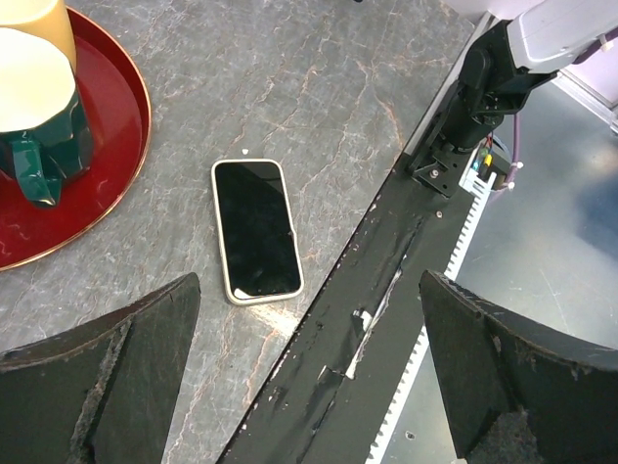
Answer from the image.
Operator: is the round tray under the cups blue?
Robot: no, the round tray is dark red.
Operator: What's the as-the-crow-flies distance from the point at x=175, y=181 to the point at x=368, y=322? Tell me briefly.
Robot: ~24.3 centimeters
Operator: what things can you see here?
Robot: there's a phone, a red tray with a yellow cup and a dark green mug, a grey marbled tabletop, black gripper fingers, and part of a robot arm with some wires.
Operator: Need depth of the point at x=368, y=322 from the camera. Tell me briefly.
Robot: Maybe 39.3 centimeters.
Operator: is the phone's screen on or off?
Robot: the screen looks off, since it's all black.
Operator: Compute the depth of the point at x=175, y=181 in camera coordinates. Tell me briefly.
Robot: Approximately 38.9 centimeters.
